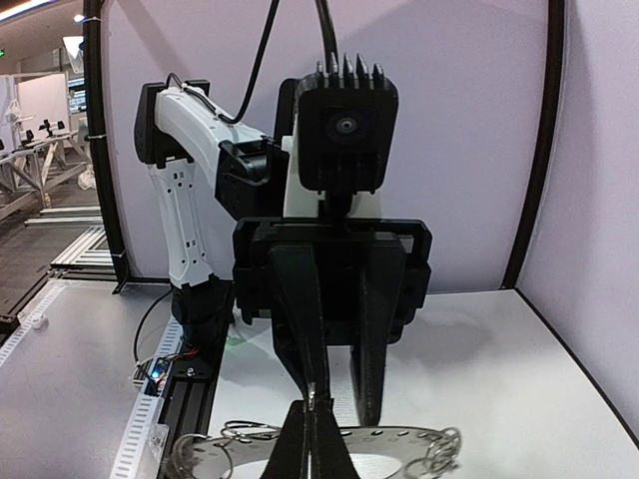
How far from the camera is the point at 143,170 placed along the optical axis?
679 mm

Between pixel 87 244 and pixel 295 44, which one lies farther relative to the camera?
pixel 87 244

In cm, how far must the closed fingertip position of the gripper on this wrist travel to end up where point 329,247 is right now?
7.8

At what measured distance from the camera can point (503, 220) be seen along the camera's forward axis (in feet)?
2.580

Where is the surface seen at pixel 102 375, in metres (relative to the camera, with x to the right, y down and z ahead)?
(-0.369, 0.240, 0.496)

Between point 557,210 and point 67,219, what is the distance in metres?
1.587

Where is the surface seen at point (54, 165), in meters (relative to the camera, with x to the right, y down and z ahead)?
(-3.632, -1.064, 3.825)

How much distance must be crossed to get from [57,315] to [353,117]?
80.6cm

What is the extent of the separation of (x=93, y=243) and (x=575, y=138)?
4.443 feet

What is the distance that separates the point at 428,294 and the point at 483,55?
0.569 metres

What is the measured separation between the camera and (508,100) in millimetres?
652

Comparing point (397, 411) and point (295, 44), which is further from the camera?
point (295, 44)

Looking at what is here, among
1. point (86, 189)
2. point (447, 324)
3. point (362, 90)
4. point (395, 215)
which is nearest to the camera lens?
point (362, 90)

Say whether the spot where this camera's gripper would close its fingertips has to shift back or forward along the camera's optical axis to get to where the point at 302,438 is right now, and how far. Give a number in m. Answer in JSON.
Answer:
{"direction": "back", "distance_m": 0.022}

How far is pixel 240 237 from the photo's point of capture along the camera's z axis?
0.165 m

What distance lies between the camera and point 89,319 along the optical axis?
625 mm

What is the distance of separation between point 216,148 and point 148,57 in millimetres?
460

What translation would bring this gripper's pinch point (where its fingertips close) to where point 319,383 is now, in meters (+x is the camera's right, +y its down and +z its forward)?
(0.003, -0.001, 0.020)

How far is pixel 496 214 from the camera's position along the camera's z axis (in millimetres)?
776

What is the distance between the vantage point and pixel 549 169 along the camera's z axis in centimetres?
69.7

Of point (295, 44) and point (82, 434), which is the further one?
point (295, 44)

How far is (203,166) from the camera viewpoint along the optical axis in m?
0.322

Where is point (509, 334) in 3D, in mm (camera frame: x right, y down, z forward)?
(430, 204, 634)

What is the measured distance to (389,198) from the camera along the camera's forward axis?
733 mm

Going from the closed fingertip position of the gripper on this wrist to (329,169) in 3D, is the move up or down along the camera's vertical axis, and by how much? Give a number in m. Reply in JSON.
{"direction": "up", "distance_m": 0.080}

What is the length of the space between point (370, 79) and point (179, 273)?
456mm

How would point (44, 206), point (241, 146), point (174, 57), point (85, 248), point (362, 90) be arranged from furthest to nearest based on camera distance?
point (44, 206)
point (85, 248)
point (174, 57)
point (241, 146)
point (362, 90)
